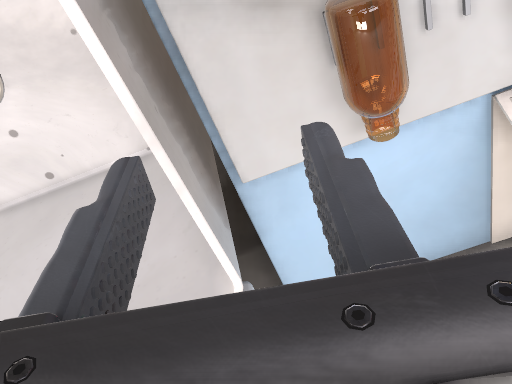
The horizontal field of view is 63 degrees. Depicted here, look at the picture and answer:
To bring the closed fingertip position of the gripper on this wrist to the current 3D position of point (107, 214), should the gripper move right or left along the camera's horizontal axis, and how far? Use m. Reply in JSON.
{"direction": "left", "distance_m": 0.031}

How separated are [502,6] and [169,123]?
10.25 inches

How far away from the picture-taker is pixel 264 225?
1.341ft

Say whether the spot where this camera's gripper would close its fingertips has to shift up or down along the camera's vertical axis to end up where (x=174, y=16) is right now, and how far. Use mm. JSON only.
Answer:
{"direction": "up", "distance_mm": 106}

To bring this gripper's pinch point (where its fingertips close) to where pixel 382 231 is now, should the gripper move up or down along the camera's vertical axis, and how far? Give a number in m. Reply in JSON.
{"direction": "down", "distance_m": 0.019}

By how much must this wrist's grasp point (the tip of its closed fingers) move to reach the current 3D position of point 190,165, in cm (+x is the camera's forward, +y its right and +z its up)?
(19.3, -4.3, 1.2)

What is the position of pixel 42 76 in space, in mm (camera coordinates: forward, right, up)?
(541, -279, 151)

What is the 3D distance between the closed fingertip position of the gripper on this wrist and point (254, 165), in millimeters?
202

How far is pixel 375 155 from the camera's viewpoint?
37.5 centimetres

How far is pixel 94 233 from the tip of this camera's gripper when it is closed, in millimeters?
57

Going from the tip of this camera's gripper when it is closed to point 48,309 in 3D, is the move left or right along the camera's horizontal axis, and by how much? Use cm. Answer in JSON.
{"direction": "left", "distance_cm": 3.3}

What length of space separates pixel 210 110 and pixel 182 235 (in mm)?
196

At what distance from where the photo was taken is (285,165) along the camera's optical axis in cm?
35.7

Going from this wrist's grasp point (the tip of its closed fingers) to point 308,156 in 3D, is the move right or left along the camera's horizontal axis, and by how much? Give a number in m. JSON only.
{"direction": "right", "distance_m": 0.028}

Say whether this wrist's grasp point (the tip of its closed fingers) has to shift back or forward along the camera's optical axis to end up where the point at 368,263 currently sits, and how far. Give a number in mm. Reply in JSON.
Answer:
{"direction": "back", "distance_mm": 68}

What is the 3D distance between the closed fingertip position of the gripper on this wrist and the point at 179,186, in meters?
0.150

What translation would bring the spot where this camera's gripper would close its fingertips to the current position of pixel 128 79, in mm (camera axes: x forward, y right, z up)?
(107, -68, 60)

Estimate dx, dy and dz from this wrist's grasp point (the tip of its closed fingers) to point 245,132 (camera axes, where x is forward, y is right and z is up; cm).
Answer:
(18.1, 0.3, 3.7)

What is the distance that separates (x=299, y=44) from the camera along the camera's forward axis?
29.6cm

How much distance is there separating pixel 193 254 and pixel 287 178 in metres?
0.140
